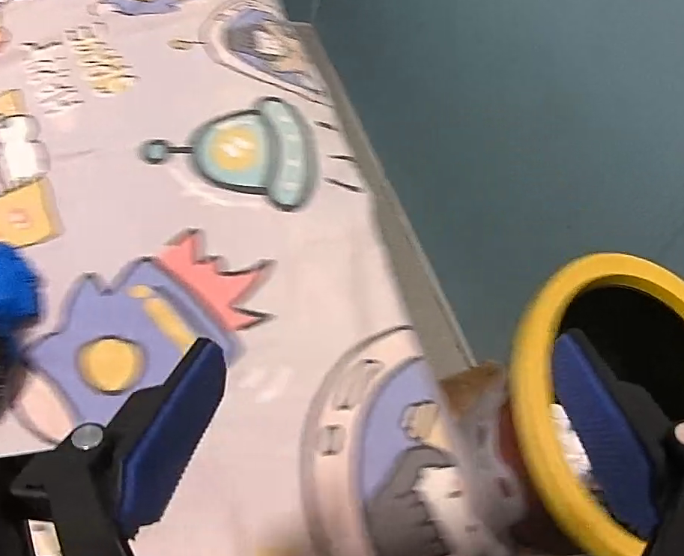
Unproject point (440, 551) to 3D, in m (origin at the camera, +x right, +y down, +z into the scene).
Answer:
(0.057, 0.176, 0.251)

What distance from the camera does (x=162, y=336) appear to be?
0.305 meters

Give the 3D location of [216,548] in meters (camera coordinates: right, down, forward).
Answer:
(-0.076, 0.160, 0.231)

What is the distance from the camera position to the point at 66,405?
10.27 inches

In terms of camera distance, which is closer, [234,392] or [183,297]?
[234,392]

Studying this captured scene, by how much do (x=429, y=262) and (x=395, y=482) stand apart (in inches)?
30.05

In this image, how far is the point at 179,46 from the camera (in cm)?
50.1

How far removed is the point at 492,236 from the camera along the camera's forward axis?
782mm

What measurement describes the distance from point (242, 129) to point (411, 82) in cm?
65.5

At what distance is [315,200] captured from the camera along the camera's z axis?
407 millimetres

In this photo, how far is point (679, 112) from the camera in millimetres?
399

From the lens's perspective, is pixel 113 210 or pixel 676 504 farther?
pixel 113 210

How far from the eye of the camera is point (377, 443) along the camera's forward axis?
29.0cm

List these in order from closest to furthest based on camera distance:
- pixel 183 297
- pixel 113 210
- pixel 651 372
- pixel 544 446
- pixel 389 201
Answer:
pixel 544 446, pixel 183 297, pixel 113 210, pixel 651 372, pixel 389 201

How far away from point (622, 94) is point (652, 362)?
33.8 centimetres

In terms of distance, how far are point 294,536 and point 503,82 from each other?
71.4 cm

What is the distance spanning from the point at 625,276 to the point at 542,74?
0.402 meters

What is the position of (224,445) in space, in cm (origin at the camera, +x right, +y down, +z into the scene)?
(-7.5, 10.6, 27.1)

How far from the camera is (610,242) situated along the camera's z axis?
1.768 ft

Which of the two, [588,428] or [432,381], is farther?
[432,381]

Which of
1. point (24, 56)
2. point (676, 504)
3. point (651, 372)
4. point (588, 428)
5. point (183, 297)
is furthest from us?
point (24, 56)

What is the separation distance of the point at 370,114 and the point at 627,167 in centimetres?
81.0

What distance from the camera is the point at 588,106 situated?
0.529 metres
